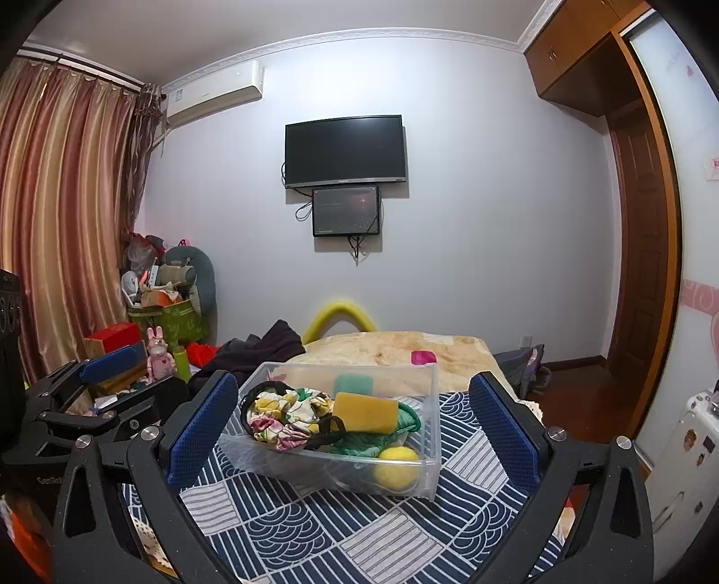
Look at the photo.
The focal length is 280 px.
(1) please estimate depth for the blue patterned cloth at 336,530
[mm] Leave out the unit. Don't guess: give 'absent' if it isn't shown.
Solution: 197
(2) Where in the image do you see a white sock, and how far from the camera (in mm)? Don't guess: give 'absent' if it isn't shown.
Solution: absent
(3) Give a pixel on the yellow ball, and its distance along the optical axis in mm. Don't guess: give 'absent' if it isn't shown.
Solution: 398,471, 212mm
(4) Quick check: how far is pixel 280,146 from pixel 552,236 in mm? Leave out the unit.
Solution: 1867
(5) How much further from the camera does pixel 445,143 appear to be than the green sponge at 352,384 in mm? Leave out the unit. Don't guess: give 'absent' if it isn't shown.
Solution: 1053
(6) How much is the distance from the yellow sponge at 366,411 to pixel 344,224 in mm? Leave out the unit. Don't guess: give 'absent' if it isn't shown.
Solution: 1397
